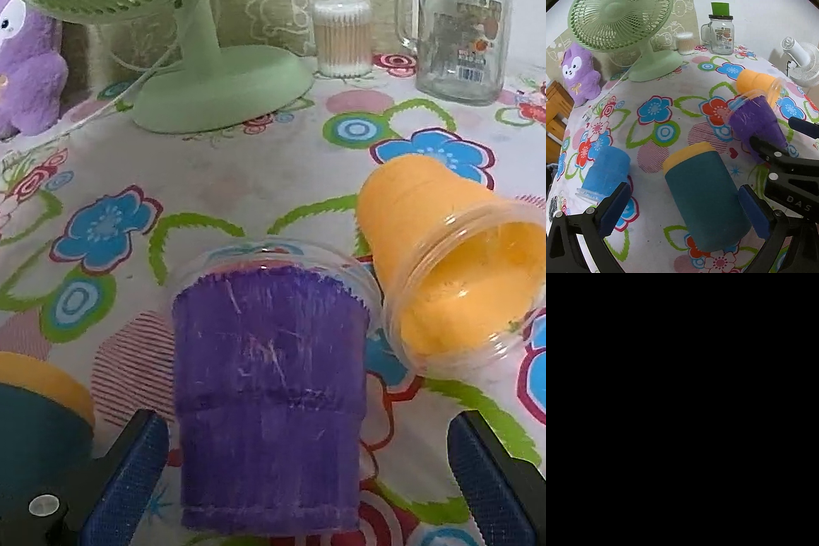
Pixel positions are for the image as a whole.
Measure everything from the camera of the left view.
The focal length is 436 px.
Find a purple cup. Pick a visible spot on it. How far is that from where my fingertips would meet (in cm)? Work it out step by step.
Where the fingertips would meet: pixel (310, 421), depth ≈ 12.9 cm
Purple cup: pixel (268, 398), depth ≈ 10.8 cm
Forward = object depth - fingertip depth = 10.8 - 12.9 = -2.1 cm
Right of the fingertips ≈ -1.1 cm
Down from the fingertips ≈ -1.2 cm
Distance = √(forward² + right² + down²) = √((-2.1)² + (-1.1)² + (-1.2)²) = 2.7 cm
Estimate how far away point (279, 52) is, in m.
0.380
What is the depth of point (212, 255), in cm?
22.8
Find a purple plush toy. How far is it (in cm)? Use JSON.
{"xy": [17, 59], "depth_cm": 33.1}
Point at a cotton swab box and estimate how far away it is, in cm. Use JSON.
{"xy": [342, 38], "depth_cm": 34.8}
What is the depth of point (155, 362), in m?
0.187
